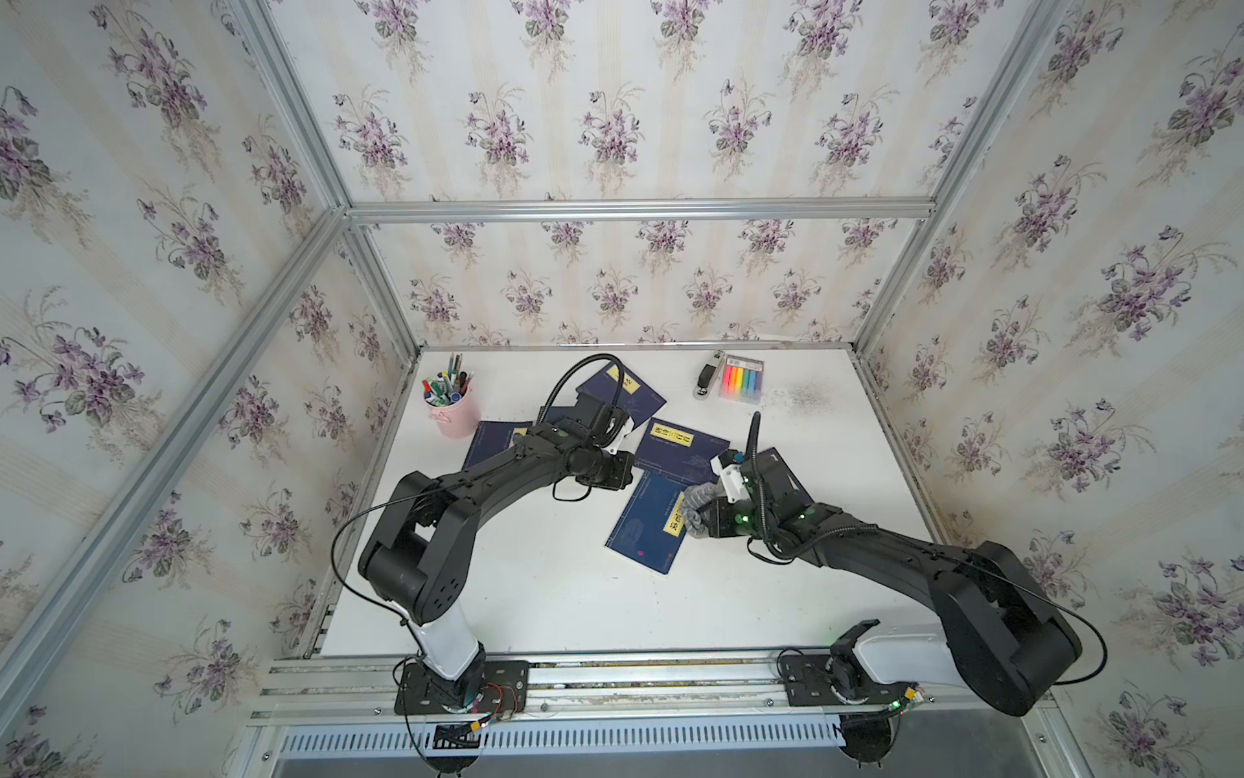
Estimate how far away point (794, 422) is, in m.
1.099
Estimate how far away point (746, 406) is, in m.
1.120
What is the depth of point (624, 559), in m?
0.884
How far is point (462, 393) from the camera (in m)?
0.996
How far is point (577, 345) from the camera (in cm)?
127.8
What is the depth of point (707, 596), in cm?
84.1
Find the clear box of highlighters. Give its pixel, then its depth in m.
(742, 378), 1.159 m
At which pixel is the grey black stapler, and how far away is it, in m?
(707, 381), 1.099 m
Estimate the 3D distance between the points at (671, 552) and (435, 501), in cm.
50.6
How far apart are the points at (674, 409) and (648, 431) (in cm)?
9.3
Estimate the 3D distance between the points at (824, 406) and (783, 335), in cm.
24.8
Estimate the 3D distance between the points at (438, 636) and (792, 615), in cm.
59.1
